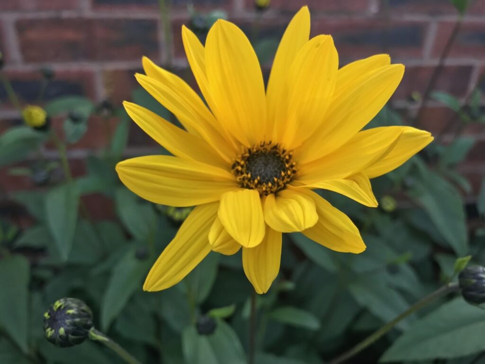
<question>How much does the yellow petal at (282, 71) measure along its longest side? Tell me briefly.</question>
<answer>Maybe 4.9 cm.</answer>
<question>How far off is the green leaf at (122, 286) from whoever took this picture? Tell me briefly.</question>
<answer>Looks like 29.6 cm.</answer>
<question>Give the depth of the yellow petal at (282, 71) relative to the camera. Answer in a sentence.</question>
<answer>The camera is 24.2 cm from the yellow petal at (282, 71).</answer>
